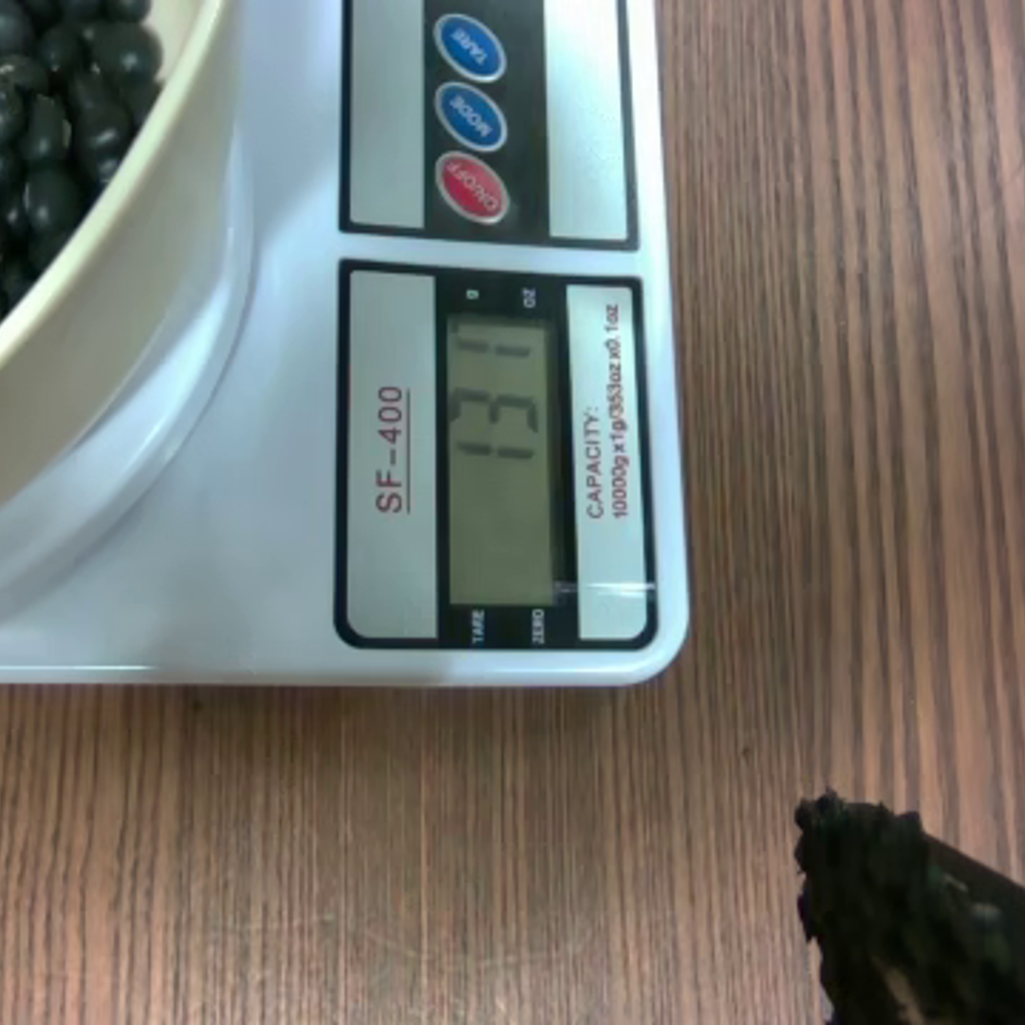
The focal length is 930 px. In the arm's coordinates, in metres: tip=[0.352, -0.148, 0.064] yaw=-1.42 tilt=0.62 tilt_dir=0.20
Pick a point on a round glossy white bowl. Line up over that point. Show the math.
Round glossy white bowl: at (15, 425)
Where the gripper would land: (402, 764)
Offset right in the picture ≈ -0.034 m
Offset up in the picture ≈ 0.038 m
Picture right, in the arm's axes = (cos(yaw), sin(yaw)) = (cos(-1.42), sin(-1.42)) = (0.150, -0.989)
Picture up, in the arm's axes = (-sin(yaw), cos(yaw)) = (0.989, 0.150)
Move = offset right * picture right + offset up * picture up = -0.034 * (0.150, -0.989) + 0.038 * (0.989, 0.150) = (0.032, 0.039) m
New position = tip + move = (0.352, -0.148) + (0.032, 0.039) = (0.384, -0.109) m
Length of the move = sqrt(0.032^2 + 0.039^2) = 0.050 m
Lined up already (within 0.02 m)? 0.050 >= 0.02, so no
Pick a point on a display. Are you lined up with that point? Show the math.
Display: at (496, 351)
Where the gripper would land: (402, 764)
Offset right in the picture ≈ 0.016 m
Offset up in the picture ≈ 0.072 m
Picture right, in the arm's axes = (cos(yaw), sin(yaw)) = (cos(-1.42), sin(-1.42)) = (0.150, -0.989)
Picture up, in the arm's axes = (-sin(yaw), cos(yaw)) = (0.989, 0.150)
Move = offset right * picture right + offset up * picture up = 0.016 * (0.150, -0.989) + 0.072 * (0.989, 0.150) = (0.074, -0.005) m
New position = tip + move = (0.352, -0.148) + (0.074, -0.005) = (0.426, -0.153) m
Length of the move = sqrt(0.074^2 + (-0.005)^2) = 0.074 m
Lined up (within 0.02 m)? 0.074 >= 0.02, so no
